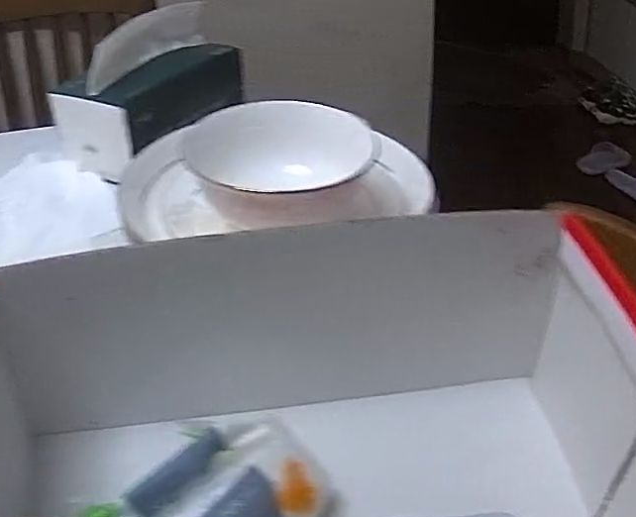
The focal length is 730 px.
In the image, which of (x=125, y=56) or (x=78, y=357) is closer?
(x=78, y=357)

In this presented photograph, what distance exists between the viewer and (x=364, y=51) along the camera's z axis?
53.63 inches

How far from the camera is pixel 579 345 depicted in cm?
34.4

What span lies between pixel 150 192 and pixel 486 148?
195.2 centimetres

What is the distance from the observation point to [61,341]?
1.070 ft

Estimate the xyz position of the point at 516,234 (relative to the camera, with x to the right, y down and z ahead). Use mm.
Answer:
(95, -14, 346)

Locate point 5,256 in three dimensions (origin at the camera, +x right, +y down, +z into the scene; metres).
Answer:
(-0.219, -0.006, 0.491)

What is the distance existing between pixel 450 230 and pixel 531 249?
4.5cm

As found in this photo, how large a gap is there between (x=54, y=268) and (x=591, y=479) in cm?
26.8

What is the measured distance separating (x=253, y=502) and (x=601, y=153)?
7.513ft

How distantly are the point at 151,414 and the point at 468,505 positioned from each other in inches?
6.52

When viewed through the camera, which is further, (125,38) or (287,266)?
(125,38)

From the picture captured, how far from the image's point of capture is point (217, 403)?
0.368 m

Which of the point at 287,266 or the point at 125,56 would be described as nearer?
the point at 287,266

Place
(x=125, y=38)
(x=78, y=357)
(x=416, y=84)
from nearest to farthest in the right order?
(x=78, y=357) < (x=125, y=38) < (x=416, y=84)

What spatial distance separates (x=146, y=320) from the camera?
332mm

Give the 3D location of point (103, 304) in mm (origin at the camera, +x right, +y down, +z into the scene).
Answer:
(-95, 20, 321)

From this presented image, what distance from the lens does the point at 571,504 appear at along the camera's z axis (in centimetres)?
33.5

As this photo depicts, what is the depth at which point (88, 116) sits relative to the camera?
0.547 metres

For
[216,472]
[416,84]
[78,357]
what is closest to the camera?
[216,472]

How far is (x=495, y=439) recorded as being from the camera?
1.205ft

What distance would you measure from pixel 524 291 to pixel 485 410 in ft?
0.220

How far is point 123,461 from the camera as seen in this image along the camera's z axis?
346mm
